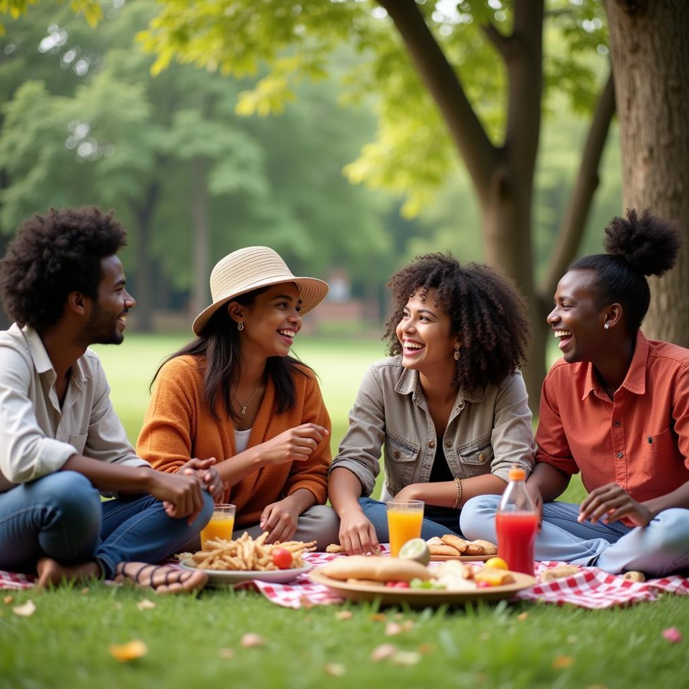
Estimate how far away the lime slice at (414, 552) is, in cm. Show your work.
Edges: (397, 555), (430, 555)
True size ≈ 12.7 cm
Size in the image = 430 − 397 = 33 px
Focal length ≈ 980 px
Depth = focal length × true size ÷ size in the image = 980 × 12.7 ÷ 33 = 377.2 cm
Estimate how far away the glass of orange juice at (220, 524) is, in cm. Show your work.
Edges: (235, 506), (202, 550)
True size ≈ 23.3 cm
Size in the image = √((235 − 202)² + (550 − 506)²) = 55 px
Depth = focal length × true size ÷ size in the image = 980 × 23.3 ÷ 55 = 415.2 cm
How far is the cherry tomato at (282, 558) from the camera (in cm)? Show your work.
Edges: (282, 547), (282, 570)
True size ≈ 9.0 cm
Size in the image = 570 − 547 = 23 px
Depth = focal length × true size ÷ size in the image = 980 × 9.0 ÷ 23 = 383.5 cm
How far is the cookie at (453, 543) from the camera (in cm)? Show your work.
Edges: (443, 535), (466, 550)
True size ≈ 12.7 cm
Size in the image = √((466 − 443)² + (550 − 535)²) = 27 px
Depth = focal length × true size ÷ size in the image = 980 × 12.7 ÷ 27 = 461.0 cm
